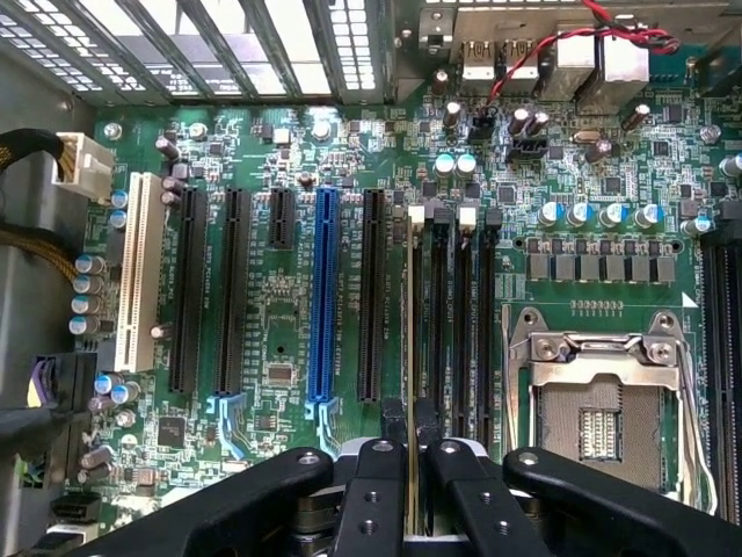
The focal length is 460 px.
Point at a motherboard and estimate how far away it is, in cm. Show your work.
Position in the image: (322, 273)
Edges: (83, 313), (703, 292)
Apparent size = √((703 − 83)² + (313 − 292)²) = 620 px
Physical size ≈ 26.8 cm
Distance from the camera = focal length × physical size / apparent size = 460 × 26.8 / 620 = 19.9 cm
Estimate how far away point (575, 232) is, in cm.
19.6
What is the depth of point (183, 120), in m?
0.213
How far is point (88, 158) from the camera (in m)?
0.192
